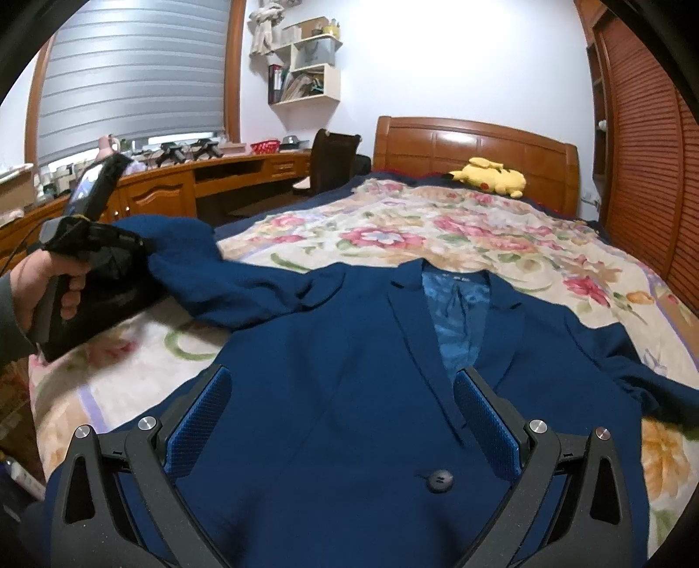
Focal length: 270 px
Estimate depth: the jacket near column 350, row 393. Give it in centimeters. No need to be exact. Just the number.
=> 22
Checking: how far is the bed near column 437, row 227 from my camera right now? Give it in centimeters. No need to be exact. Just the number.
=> 78
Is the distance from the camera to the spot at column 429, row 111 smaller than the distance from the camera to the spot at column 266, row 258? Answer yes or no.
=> no
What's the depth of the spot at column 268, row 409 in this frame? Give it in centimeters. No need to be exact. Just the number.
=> 20
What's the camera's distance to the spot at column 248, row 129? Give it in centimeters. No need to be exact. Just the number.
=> 169
